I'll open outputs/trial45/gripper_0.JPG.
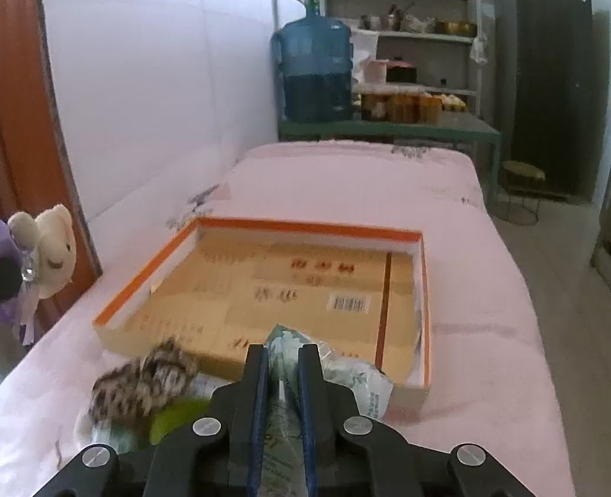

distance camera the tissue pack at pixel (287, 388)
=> about 4.4 inches
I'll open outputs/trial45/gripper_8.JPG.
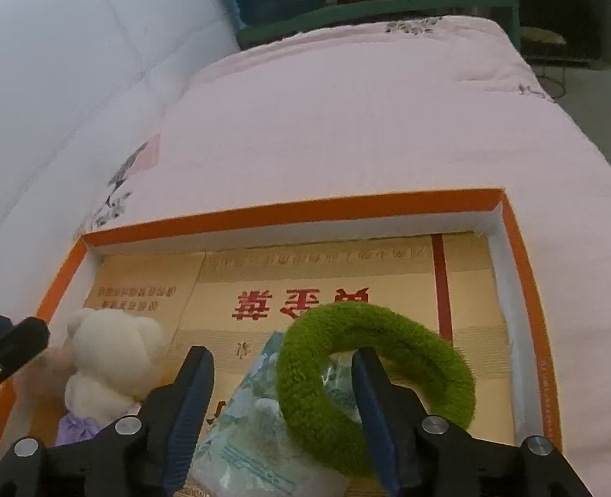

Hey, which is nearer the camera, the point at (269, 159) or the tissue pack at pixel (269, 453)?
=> the tissue pack at pixel (269, 453)
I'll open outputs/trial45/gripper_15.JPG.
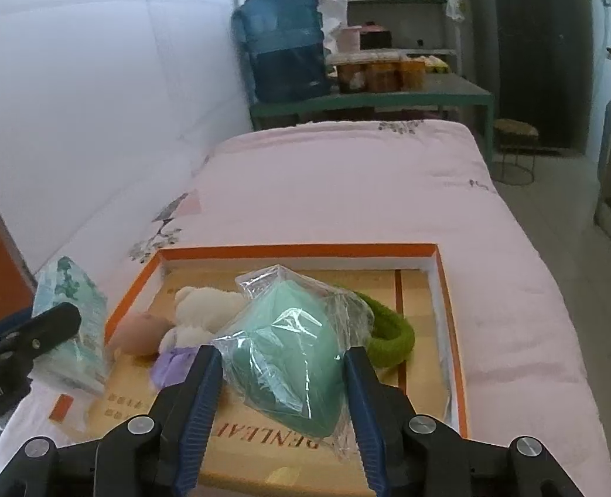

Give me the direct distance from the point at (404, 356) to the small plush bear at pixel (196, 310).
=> about 6.3 inches
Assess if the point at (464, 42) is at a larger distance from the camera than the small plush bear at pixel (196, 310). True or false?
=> true
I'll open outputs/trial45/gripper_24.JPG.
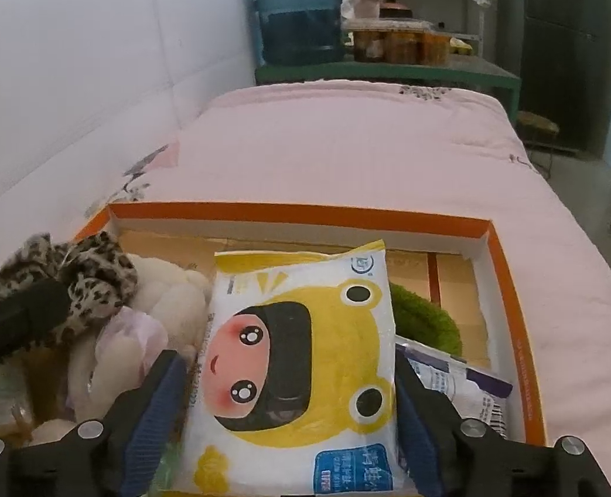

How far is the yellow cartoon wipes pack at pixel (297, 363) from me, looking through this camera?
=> about 4.6 inches
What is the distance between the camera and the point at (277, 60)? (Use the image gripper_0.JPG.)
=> about 47.1 inches
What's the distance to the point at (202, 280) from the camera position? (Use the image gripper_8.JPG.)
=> about 8.7 inches
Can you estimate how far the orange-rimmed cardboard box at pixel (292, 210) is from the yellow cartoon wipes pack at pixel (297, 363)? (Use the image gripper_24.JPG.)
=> about 5.6 inches
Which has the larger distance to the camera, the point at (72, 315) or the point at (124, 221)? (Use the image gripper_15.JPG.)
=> the point at (124, 221)
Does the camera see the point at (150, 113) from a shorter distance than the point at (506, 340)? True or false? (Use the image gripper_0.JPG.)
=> false
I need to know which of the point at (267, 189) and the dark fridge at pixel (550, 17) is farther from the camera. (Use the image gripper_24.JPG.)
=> the dark fridge at pixel (550, 17)
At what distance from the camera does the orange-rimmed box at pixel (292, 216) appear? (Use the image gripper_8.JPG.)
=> about 8.1 inches
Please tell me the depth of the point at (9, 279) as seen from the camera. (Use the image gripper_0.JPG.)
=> about 5.7 inches
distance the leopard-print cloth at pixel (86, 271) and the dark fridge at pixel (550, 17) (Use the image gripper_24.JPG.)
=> about 87.5 inches
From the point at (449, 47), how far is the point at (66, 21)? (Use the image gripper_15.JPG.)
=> about 89.5 inches
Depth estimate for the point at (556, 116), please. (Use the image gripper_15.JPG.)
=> about 68.2 inches
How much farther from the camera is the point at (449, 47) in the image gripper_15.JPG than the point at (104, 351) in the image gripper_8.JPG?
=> 71.1 inches
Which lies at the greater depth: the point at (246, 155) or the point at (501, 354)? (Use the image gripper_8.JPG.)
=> the point at (246, 155)
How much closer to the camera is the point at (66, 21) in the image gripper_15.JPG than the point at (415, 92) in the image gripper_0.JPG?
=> 31.9 inches
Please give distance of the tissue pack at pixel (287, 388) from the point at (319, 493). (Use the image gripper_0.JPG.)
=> about 2.1 inches
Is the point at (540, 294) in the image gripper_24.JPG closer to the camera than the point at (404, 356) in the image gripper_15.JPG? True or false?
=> true
